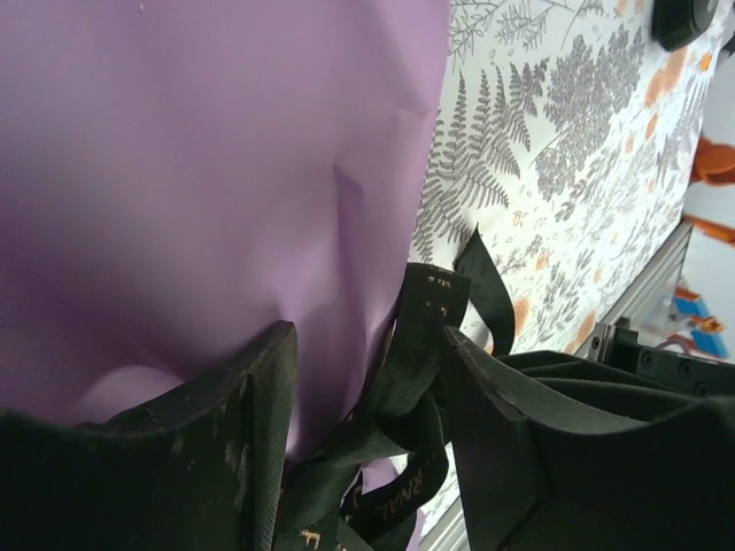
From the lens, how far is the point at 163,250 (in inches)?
4.43

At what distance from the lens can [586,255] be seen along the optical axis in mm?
417

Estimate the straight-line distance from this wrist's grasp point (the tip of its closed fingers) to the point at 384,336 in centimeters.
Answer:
1.9

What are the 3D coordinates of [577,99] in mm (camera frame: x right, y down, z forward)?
(146, -121, 303)

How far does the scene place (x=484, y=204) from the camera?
0.273 meters

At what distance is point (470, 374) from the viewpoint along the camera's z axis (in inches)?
4.15

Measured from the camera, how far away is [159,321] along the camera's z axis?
11.9 centimetres

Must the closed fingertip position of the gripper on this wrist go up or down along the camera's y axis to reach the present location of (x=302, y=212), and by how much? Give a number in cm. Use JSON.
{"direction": "up", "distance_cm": 3.9}

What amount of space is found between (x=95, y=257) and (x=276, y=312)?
0.056 meters

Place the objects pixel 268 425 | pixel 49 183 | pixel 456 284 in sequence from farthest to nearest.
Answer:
pixel 456 284
pixel 268 425
pixel 49 183

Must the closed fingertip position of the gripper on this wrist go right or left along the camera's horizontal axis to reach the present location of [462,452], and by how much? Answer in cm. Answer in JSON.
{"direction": "right", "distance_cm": 2.4}

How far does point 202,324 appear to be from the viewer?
0.413 ft

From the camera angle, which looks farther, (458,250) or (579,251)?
(579,251)

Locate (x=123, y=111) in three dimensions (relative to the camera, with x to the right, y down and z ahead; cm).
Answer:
(-5.2, -3.6, 9.7)

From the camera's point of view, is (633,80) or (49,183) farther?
(633,80)

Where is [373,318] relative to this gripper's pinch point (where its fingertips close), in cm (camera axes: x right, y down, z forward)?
(0.3, -0.4, 1.4)

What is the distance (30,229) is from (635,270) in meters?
0.603

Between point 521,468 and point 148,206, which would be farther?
point 148,206

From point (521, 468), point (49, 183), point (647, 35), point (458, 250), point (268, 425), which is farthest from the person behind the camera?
point (647, 35)

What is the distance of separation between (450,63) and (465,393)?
0.541 ft

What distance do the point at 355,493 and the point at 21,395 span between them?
0.460 feet

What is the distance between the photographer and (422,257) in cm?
25.0

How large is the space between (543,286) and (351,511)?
25.3cm

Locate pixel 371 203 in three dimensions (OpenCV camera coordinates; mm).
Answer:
(3, -24, 150)

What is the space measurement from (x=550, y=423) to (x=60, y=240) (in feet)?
0.344

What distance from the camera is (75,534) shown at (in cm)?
4.7

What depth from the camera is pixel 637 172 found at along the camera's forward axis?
0.432m
